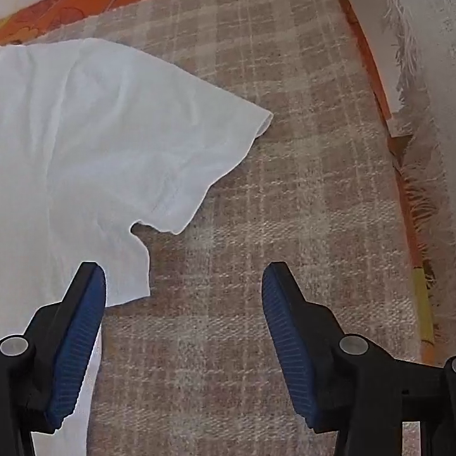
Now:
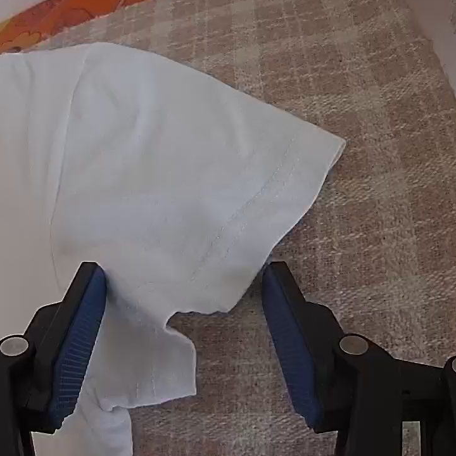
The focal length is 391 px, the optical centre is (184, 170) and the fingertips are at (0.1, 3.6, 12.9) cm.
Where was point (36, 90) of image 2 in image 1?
[36, 76]
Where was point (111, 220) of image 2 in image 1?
[93, 173]
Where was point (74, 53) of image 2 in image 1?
[69, 46]
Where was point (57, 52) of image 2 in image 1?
[55, 45]
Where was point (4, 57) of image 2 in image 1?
[8, 48]
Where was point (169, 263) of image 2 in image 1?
[135, 200]
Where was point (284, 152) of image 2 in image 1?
[224, 123]
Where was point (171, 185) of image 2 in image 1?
[140, 146]
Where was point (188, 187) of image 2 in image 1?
[151, 146]
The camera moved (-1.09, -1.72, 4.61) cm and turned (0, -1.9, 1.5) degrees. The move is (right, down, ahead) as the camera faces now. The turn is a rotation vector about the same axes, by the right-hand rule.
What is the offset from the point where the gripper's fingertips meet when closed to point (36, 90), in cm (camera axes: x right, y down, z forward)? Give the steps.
Match in image 1: (36, 76)
Lens distortion: too large to triangulate
Depth by eye ≈ 22.5 cm
Right of the camera ≈ -9.1 cm
Down from the camera ≈ -4.9 cm
Offset = (right, down, depth) − fingertips = (-9.1, -4.9, 22.5) − (0.1, 3.6, 12.9) = (-9.2, -8.5, 9.6) cm
If I closed now, would that point be between the fingertips? no
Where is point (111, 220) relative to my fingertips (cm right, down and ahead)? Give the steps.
Match in image 1: (93, 173)
Lens distortion: small
Corrected for the turn = (93, 173) rotated by (0, 1.9, -1.5) degrees = (107, 175)
Shift in y = 175 − 220 = -45 px
Pixels from centre = 175 − 170 = 5 px
Depth = (focal length × move down − pixels from centre × move ahead) / shift = (391 × (-1.72) − 5 × 4.61) / (-45) = (-672.52 − 23.05) / (-45) = -695.57 / (-45) = 15.5 cm
Right of the camera = (x − centre x) × depth / focal length = (111 − 184) × 15.5 / 391 = -2.9 cm
Down from the camera = (y − centre y) × depth / focal length = (220 − 170) × 15.5 / 391 = 2.0 cm
Offset = (right, down, depth) − fingertips = (-2.9, 2.0, 15.5) − (0.1, 3.6, 12.9) = (-3.0, -1.6, 2.6) cm
If I closed now, would that point be between the fingertips? no
